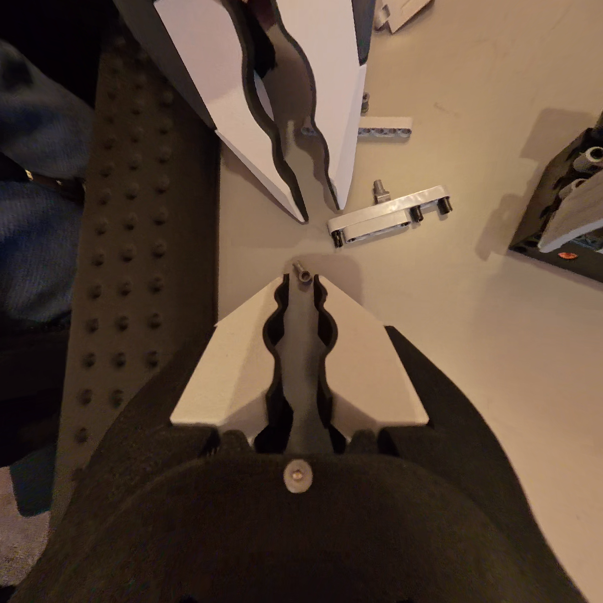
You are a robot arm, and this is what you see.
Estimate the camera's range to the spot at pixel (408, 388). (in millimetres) 72 mm.
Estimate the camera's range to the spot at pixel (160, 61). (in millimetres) 102 mm.
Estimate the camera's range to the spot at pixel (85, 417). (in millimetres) 150 mm.
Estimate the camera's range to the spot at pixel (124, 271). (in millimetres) 160 mm.
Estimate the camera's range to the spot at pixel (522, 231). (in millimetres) 132 mm.
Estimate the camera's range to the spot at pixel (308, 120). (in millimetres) 169 mm.
